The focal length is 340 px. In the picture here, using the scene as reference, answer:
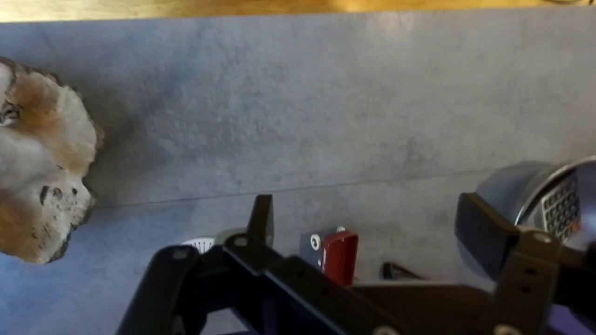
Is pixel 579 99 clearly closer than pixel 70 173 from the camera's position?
No

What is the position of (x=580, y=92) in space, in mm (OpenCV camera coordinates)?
(394, -108, 480)

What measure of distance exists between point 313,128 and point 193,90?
157mm

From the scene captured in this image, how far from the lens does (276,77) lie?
426 mm

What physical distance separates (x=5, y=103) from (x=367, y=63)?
0.401 m

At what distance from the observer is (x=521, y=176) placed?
50.6cm

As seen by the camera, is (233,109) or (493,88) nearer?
(233,109)

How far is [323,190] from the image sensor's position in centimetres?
47.8

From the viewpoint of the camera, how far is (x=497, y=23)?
43.7cm

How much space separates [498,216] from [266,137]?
1.121 feet

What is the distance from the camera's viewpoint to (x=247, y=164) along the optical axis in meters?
0.453

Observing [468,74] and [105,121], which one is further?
[468,74]

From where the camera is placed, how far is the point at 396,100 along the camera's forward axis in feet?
1.485

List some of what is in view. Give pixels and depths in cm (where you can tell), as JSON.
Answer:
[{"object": "metal bowl", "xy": [535, 193], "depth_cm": 45.6}, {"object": "red wagon", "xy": [340, 258], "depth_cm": 45.1}, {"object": "white coaster", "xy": [200, 243]}, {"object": "calculator", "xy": [561, 207], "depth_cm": 48.7}, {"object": "table", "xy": [302, 116], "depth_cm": 44.3}, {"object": "wooden bowl", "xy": [58, 135], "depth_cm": 38.3}]

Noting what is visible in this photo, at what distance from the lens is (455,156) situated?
486 mm

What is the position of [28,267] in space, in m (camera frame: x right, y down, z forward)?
(-0.360, 0.131, 0.453)

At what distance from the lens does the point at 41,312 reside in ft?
1.556

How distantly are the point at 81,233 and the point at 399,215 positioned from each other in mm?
437
